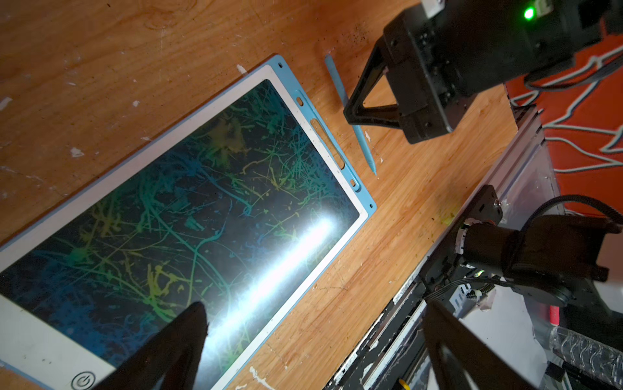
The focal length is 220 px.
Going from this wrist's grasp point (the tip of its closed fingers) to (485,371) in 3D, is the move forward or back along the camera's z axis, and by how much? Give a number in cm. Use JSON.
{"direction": "back", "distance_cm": 3.5}

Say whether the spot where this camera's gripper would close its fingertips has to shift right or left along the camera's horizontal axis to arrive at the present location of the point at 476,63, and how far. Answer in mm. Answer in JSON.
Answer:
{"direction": "right", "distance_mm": 95}

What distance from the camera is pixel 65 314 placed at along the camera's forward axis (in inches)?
5.99

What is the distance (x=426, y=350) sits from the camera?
0.317 metres

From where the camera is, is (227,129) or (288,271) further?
(288,271)

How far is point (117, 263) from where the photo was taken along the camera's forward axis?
16.4 centimetres

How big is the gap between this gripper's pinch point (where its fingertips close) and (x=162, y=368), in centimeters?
5.5

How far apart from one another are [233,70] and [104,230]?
0.156 m

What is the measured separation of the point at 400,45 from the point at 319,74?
0.387 ft

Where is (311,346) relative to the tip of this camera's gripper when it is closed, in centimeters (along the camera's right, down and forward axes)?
(-0.2, 11.0, 14.4)

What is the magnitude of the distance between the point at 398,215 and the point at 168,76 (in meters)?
0.279

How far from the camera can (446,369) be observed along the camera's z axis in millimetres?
79

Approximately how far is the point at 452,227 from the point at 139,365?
383mm

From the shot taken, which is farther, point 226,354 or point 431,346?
point 226,354

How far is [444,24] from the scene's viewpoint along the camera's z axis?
128mm

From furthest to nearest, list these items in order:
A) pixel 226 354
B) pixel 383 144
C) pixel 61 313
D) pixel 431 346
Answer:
pixel 383 144, pixel 226 354, pixel 61 313, pixel 431 346

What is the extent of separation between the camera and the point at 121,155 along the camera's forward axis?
0.541 ft

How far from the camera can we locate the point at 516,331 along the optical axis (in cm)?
43.0

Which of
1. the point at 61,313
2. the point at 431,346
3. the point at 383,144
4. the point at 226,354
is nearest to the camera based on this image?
the point at 431,346

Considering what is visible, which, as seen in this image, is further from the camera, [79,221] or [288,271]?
[288,271]

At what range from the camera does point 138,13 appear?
16.4 cm

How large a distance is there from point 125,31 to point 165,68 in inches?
1.26

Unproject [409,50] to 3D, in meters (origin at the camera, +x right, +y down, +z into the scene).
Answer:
(0.055, -0.075, 0.125)

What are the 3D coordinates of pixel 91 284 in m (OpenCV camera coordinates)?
(-0.161, 0.064, 0.158)

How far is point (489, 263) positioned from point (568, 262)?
0.255ft

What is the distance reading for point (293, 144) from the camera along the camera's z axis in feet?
0.715

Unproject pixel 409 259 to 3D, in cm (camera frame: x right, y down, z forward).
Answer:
(13.0, 8.8, 29.7)
